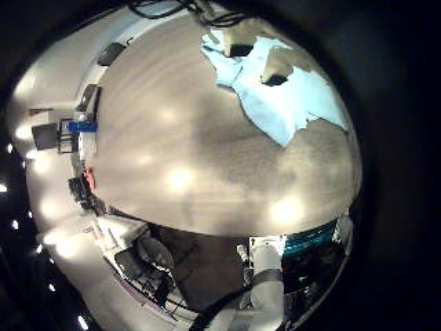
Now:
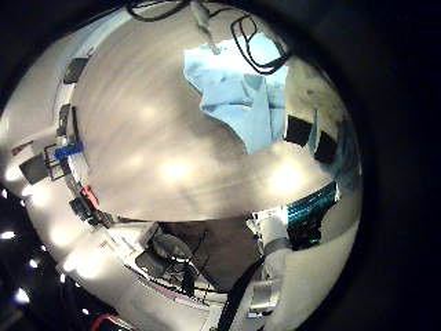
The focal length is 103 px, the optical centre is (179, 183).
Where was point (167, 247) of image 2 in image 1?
[150, 252]
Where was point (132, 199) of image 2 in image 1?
[129, 193]
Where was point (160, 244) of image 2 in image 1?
[144, 247]
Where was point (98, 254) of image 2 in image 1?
[80, 238]
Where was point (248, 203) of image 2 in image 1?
[247, 226]
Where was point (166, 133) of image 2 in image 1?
[181, 133]
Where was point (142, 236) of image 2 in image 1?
[129, 234]
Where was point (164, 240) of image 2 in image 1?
[150, 244]
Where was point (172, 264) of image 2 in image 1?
[151, 270]
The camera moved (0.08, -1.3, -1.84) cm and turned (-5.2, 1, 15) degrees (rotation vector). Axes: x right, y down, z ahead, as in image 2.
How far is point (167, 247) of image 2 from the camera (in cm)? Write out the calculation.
Same point in image 1: (150, 252)
Lens distortion: too large to triangulate
Depth by eye: about 121.9 cm
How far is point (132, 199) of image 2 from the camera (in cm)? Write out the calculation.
Same point in image 1: (129, 193)
Lens distortion: small
Corrected for the turn = (129, 193) rotated by (5.2, -1, -15) degrees = (130, 197)
Disparity in x = 130 - 132 = -2 px, too small to triangulate
Depth by eye: about 45.9 cm
